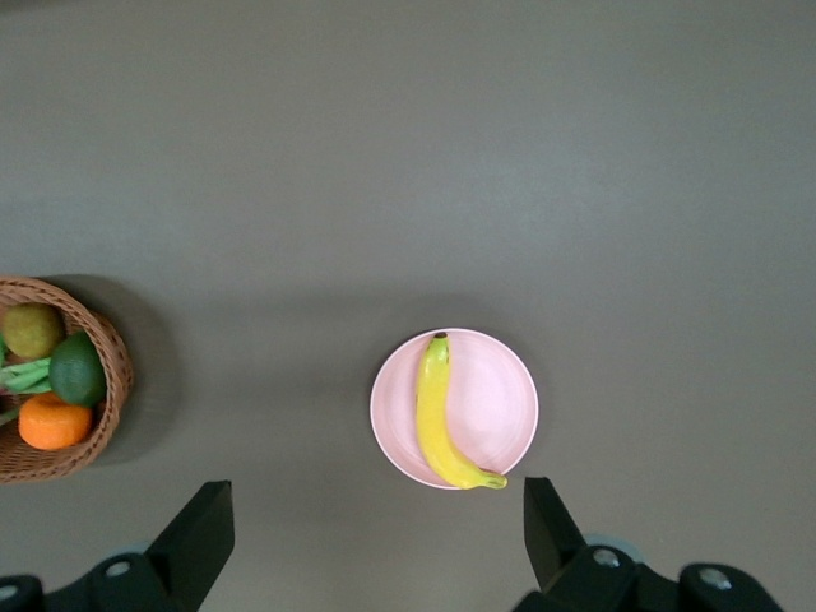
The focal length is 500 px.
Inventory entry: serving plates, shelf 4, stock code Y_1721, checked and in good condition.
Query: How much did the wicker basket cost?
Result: Can't tell from the photo.
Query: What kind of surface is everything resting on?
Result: A plain grey surface.
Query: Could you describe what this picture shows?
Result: A yellow banana lies on a pink plate, with a wicker basket of fruit and vegetables at the left and dark gripper parts along the bottom edge.
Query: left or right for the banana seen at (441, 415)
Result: right
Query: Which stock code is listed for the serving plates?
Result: The stock code listed is Y_1721.
